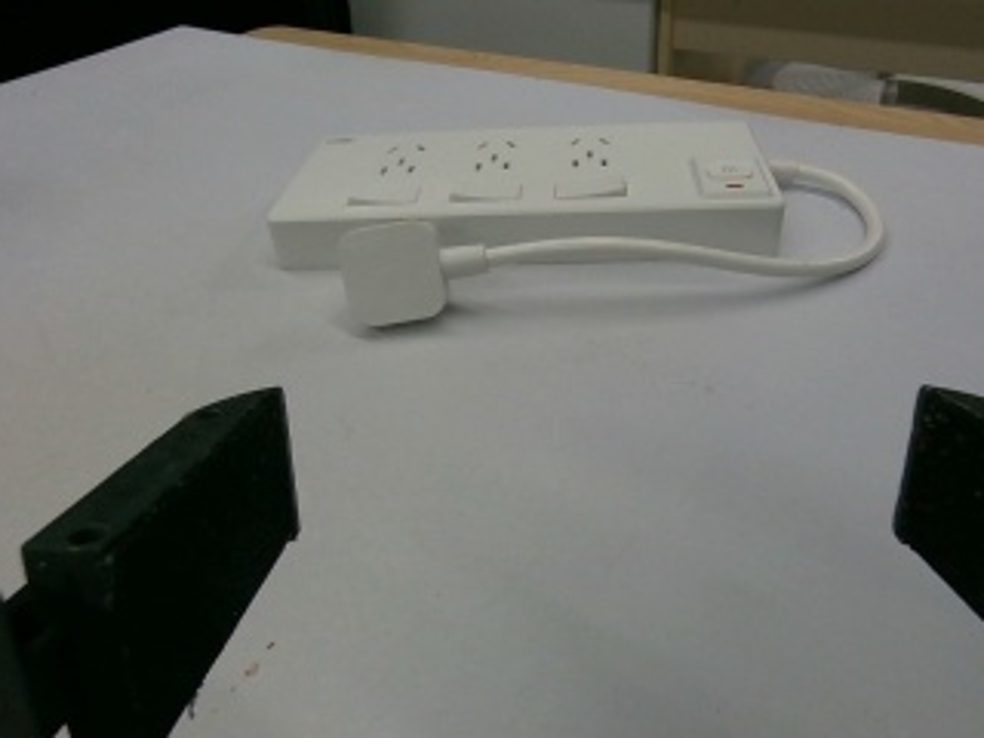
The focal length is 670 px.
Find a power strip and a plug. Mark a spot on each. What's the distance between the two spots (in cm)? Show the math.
Power strip: pixel (650, 179), depth ~ 28.1 cm
Plug: pixel (398, 269), depth ~ 24.3 cm
Offset across the image ~ 10.7 cm
Depth offset = 28.1 - 24.3 = 3.8 cm
Total distance = sqrt(offset across the image**2 + depth offset**2) = sqrt(10.7**2 + 3.8**2) = 11.4 cm
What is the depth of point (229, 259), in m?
0.303
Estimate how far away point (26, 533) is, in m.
0.191
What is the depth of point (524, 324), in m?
0.252
